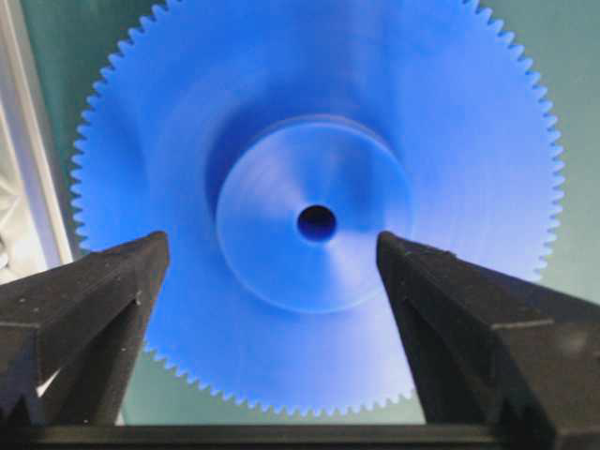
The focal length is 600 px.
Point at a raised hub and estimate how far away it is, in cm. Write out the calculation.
Location: (315, 215)
Opposite edges: (271, 303), (354, 123)
Apparent size = √((354 - 271)² + (303 - 123)²) = 198 px
Real size ≈ 6.3 cm
Depth = focal length · real size / apparent size = 600 · 6.3 / 198 = 19.1 cm
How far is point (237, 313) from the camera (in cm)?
20.5
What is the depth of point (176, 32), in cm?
17.3
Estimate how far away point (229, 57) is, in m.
0.175
